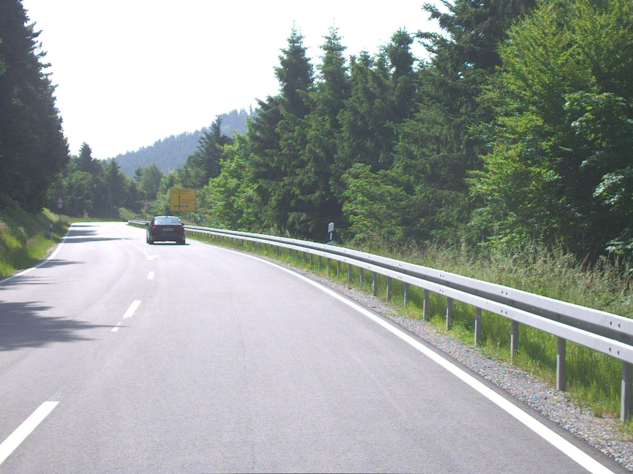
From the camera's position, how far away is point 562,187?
1263 inches

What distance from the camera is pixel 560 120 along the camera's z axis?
113ft

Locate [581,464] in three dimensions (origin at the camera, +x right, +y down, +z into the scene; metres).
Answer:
(1.61, 1.38, 8.27)

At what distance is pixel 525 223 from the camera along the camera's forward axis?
3347 cm

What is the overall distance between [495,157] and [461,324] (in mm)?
21625

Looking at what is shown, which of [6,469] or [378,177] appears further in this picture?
[378,177]

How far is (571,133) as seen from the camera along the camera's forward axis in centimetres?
3292

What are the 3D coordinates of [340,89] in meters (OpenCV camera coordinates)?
(1.39, -8.33, 77.07)

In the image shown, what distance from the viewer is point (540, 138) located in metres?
34.3

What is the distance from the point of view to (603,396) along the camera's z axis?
10.7 metres

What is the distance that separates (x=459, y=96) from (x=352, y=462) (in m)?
32.9

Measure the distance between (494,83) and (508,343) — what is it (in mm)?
27448

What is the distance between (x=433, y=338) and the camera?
1691cm

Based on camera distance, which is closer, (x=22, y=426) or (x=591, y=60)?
(x=22, y=426)

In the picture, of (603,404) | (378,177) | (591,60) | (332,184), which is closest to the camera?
(603,404)

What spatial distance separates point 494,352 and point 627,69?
18204 mm

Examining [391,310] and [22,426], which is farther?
[391,310]

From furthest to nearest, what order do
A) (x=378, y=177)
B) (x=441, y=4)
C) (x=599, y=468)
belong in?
1. (x=378, y=177)
2. (x=441, y=4)
3. (x=599, y=468)

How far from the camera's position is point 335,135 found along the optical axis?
249ft

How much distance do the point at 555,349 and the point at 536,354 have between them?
7.6 inches

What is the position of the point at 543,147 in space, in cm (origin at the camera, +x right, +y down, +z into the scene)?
(559, -220, 3343)

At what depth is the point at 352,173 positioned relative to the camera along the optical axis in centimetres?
7244

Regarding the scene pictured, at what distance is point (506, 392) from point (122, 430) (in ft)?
11.9
